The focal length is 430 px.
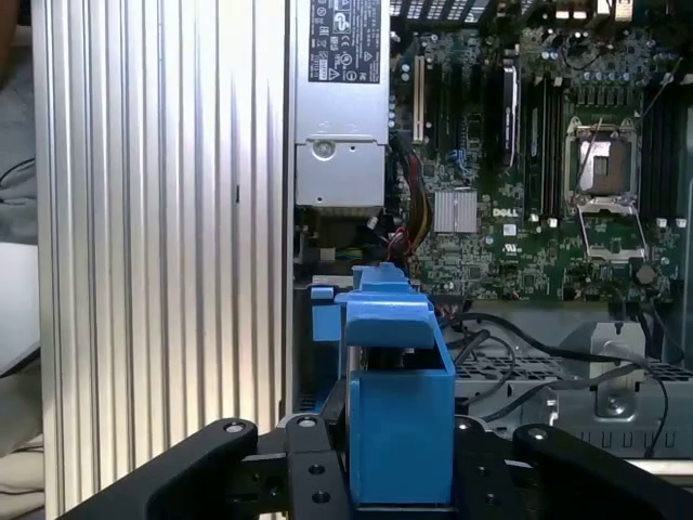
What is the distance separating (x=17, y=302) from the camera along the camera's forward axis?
21.85 inches

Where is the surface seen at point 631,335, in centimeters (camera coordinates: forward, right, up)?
(37.2, 25.1, -6.1)

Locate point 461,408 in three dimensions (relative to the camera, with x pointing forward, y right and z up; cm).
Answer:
(37.4, 10.1, -12.5)

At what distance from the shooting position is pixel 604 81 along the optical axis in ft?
1.446

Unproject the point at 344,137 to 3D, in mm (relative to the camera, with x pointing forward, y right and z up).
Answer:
(298, -1, 89)

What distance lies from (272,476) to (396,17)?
0.439 m

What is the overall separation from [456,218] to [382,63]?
0.192 meters

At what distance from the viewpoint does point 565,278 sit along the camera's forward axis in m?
0.454

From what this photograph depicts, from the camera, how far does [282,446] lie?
109 millimetres

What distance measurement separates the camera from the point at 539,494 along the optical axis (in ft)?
0.333

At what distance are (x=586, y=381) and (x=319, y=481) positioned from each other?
0.323 meters

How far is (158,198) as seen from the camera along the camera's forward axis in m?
0.457

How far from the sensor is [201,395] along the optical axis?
46.4 centimetres

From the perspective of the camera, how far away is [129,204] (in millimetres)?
458

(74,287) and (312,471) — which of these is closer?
(312,471)

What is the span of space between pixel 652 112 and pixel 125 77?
1.831ft

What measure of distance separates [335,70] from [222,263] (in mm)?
246

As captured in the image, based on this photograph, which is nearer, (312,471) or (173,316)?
(312,471)

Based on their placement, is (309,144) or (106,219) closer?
(309,144)

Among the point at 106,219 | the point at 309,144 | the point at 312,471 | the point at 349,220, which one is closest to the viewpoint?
the point at 312,471

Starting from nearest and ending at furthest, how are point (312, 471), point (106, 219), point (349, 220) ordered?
point (312, 471) < point (349, 220) < point (106, 219)

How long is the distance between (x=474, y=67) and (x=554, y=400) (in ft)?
1.077

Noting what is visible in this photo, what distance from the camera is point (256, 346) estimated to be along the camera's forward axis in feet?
1.526
